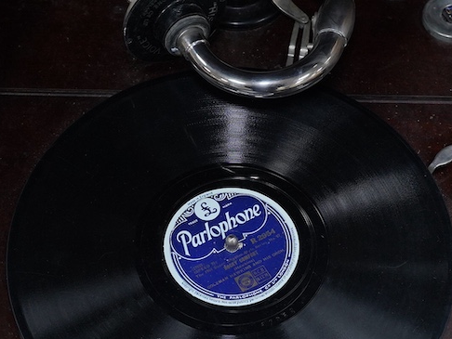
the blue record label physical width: 7.6 centimetres.
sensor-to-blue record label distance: 86.6 centimetres.
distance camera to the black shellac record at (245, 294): 85.1 centimetres.
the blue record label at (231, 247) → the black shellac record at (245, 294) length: 3.1 centimetres.
